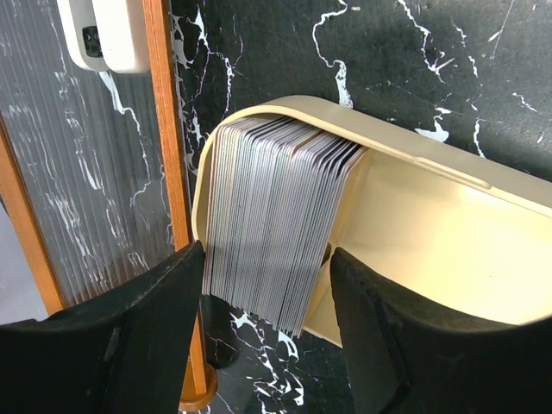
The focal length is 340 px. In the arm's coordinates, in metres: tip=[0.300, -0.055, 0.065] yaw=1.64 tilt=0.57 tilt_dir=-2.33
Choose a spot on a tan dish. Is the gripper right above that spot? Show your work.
Tan dish: pixel (451, 223)
Spot straight below the gripper: (265, 252)
Offset right in the picture ~ 0.075 m
Offset up in the picture ~ 0.008 m
Picture right, in the arm's axes = (cos(yaw), sin(yaw)) = (cos(1.64), sin(1.64)) = (-0.069, 0.998)
Picture up, in the arm's axes = (-sin(yaw), cos(yaw)) = (-0.998, -0.069)
Move = offset right * picture right + offset up * picture up = 0.075 * (-0.069, 0.998) + 0.008 * (-0.998, -0.069) = (-0.013, 0.074) m
Target = tip + move = (0.300, -0.055) + (-0.013, 0.074) = (0.287, 0.019) m
Length of the move = sqrt((-0.013)**2 + 0.074**2) = 0.075 m
Lined up (within 0.02 m)? 0.075 >= 0.02, so no
